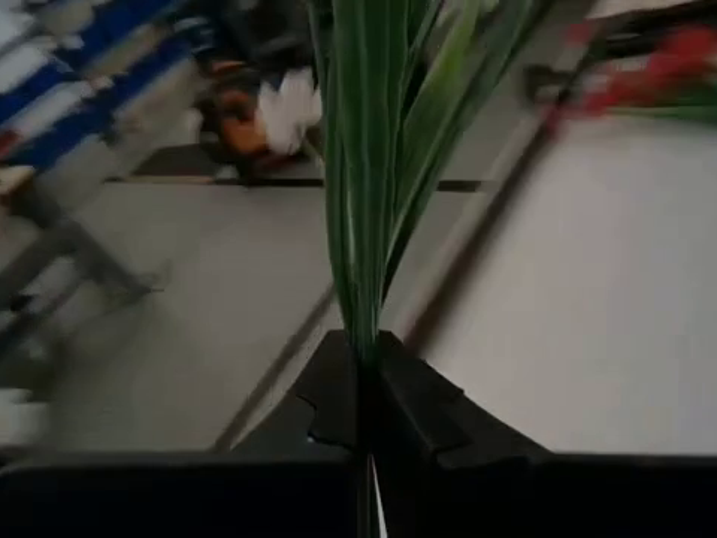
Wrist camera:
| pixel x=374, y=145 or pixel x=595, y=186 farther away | Pixel x=595, y=186 |
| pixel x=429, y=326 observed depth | 41.8 centimeters |
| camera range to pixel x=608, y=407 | 31.6 centimeters |
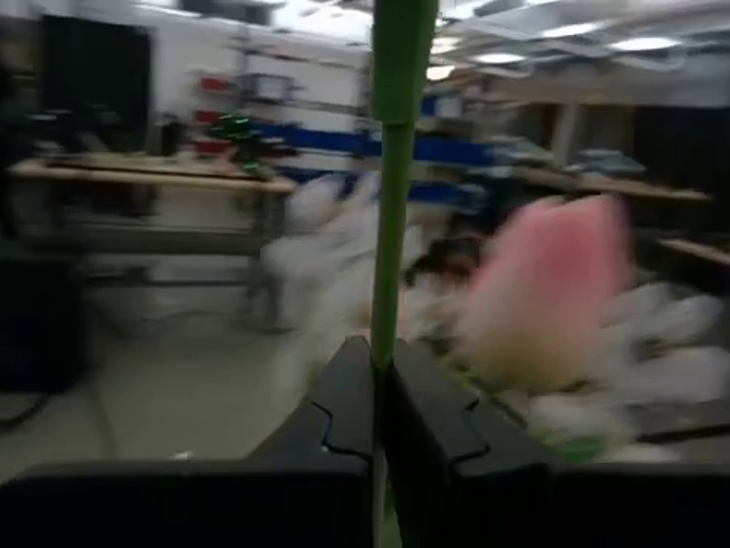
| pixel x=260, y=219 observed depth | 261.7 centimeters |
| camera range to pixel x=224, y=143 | 290.8 centimeters |
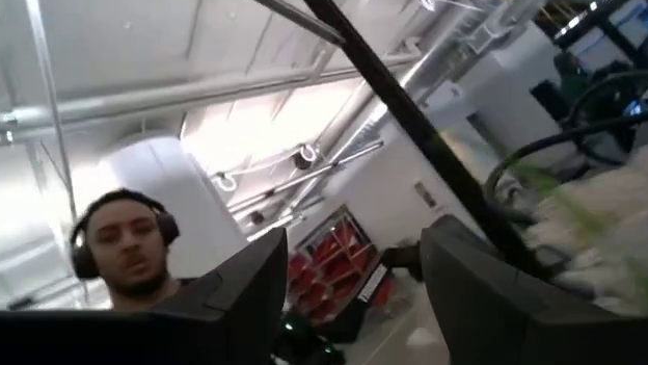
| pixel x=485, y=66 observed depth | 524.2 centimeters |
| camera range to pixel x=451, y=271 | 8.3 centimeters |
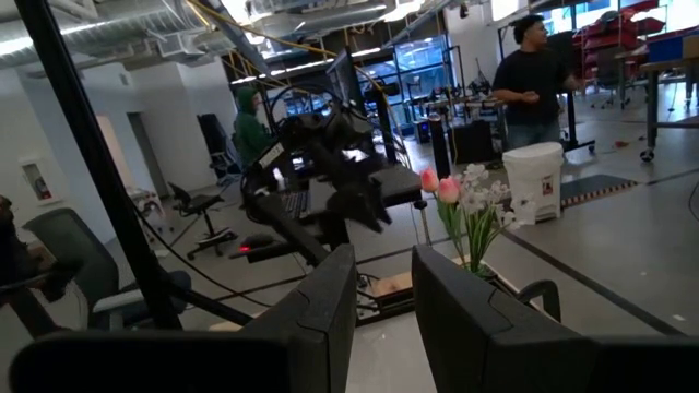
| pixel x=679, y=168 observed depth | 343.7 centimeters |
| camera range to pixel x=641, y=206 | 289.9 centimeters |
